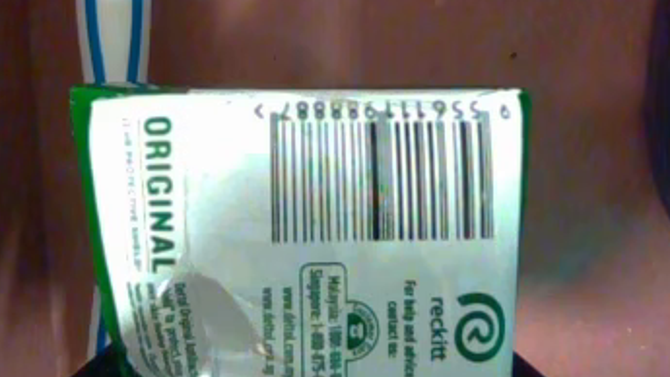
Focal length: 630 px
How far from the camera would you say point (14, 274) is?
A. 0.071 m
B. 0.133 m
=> B
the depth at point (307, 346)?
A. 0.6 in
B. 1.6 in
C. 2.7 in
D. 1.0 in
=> C
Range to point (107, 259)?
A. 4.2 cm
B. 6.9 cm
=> B
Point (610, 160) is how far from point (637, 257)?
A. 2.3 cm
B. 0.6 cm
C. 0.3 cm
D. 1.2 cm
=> A
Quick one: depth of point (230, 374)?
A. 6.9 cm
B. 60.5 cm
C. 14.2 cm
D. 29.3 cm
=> A
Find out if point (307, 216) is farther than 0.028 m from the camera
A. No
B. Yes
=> B
